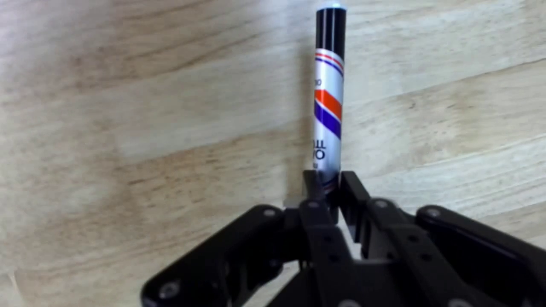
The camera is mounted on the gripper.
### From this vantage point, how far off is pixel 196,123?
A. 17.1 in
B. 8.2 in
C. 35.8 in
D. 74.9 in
B. 8.2 in

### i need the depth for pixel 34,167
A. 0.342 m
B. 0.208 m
B. 0.208 m

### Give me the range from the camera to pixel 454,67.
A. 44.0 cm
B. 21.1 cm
B. 21.1 cm

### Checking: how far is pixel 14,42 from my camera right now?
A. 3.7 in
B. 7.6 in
B. 7.6 in

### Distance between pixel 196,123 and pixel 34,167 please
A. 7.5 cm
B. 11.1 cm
B. 11.1 cm

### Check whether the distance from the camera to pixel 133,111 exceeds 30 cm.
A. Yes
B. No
B. No

